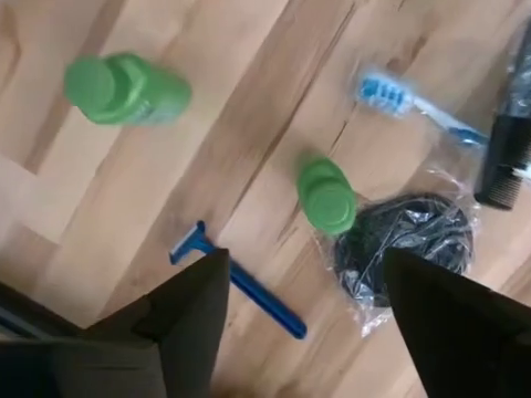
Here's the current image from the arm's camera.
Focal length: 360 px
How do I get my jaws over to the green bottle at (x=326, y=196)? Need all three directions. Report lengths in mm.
9 millimetres right, 4 millimetres up, 44 millimetres forward
